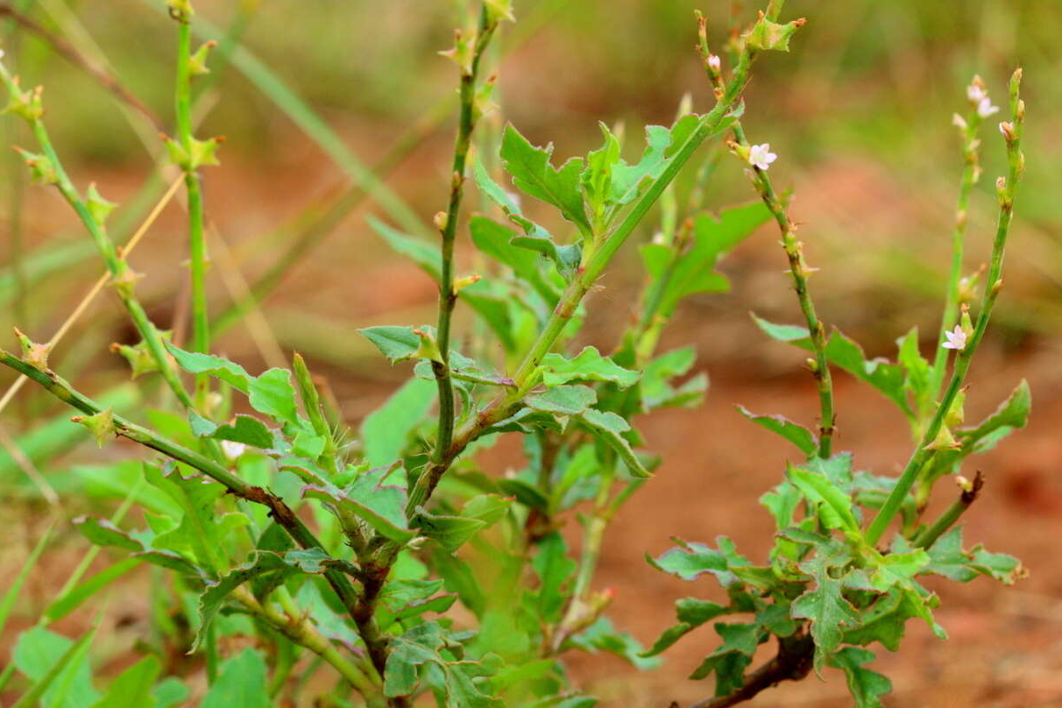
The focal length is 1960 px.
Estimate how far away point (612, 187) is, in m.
0.306
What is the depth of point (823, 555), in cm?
32.2
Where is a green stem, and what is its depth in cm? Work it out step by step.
Pixel: (982, 322)
Edge pixels: (873, 541), (1020, 70)
Span in pixels = √((1020 - 873)² + (541 - 70)²) = 493 px
Real span ≈ 7.9 cm
Depth = focal length × real span / span in pixels = 1960 × 7.9 / 493 = 31.4 cm
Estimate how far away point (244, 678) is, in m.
0.380
